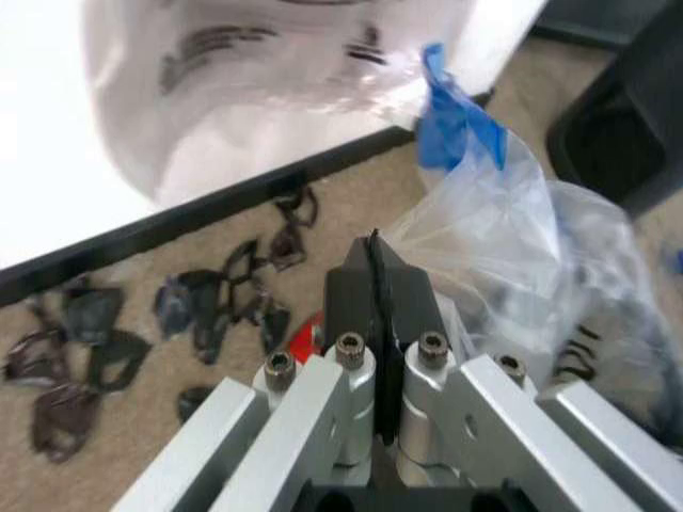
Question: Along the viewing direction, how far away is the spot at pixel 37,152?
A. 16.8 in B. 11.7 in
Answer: B

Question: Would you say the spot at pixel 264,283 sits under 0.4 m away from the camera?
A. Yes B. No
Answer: B

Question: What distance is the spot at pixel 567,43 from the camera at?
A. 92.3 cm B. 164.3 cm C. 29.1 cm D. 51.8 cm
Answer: A

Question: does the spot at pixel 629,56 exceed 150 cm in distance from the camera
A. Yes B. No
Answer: B

